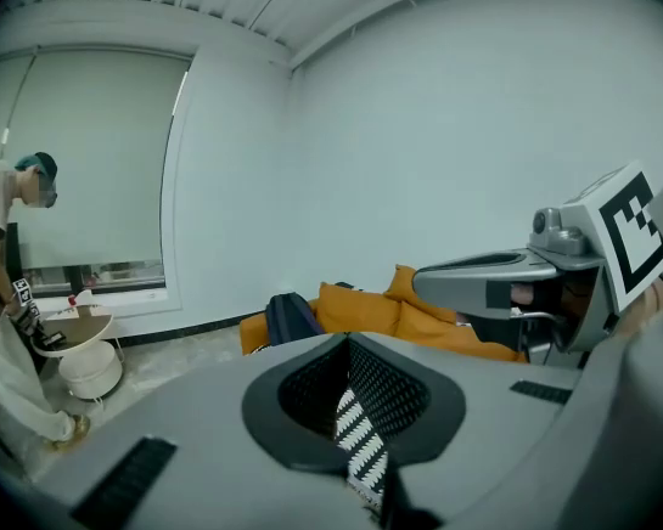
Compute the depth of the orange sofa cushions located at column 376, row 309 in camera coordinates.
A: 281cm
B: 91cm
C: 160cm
B

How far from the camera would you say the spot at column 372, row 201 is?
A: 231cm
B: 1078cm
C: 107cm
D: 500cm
C

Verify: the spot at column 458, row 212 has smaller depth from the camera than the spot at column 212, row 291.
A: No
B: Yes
B

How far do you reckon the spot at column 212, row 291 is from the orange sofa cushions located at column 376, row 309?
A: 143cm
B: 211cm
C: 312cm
A

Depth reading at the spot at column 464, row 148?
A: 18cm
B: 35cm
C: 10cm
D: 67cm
D

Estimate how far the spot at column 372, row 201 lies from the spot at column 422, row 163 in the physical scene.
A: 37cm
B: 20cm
A

